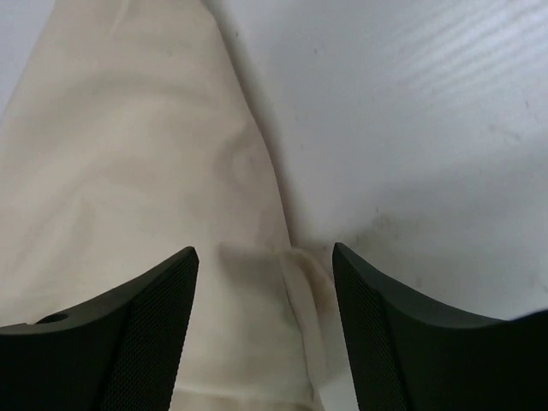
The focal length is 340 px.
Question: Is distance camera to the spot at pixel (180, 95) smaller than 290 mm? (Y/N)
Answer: Y

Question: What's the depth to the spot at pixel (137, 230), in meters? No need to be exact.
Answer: Maybe 0.23 m.

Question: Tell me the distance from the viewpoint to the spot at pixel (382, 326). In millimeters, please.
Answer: I'd say 80 mm.

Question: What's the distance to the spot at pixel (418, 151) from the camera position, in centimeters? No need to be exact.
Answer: I'd say 15 cm.

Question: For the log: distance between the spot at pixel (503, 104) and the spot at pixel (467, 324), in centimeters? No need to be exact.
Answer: They're about 10 cm apart.

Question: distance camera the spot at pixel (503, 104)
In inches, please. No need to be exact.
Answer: The depth is 5 in.

